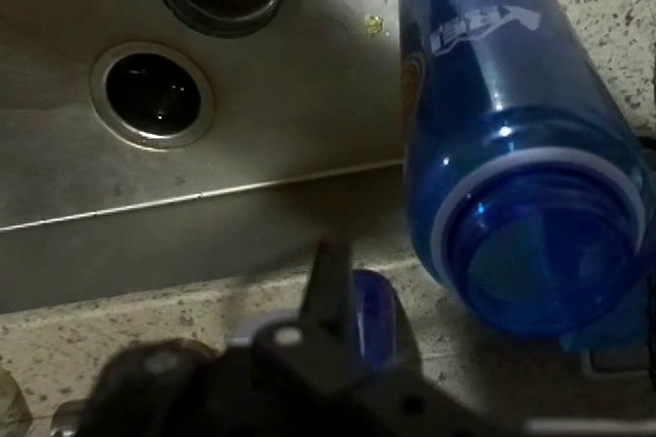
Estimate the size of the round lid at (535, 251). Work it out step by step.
Physical span ≈ 6.5 cm
Endpoints: (446, 253), (636, 250)
Span in the image = √((636 − 446)² + (253 − 250)²) = 190 px
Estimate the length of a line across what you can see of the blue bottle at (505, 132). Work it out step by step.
Physical span ≈ 8.5 cm
Endpoints: (408, 188), (599, 79)
Span in the image = √((599 − 408)² + (188 − 79)²) = 220 px
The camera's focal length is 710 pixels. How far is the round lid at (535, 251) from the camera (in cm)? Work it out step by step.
Distance = focal length × physical span / span in the image = 710 × 6.5 / 190 = 24.3 cm
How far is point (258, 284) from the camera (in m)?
0.616
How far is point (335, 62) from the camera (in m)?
0.668
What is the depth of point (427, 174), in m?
0.252
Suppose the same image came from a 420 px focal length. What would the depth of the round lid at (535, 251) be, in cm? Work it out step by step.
Distance = focal length × physical span / span in the image = 420 × 6.5 / 190 = 14.4 cm
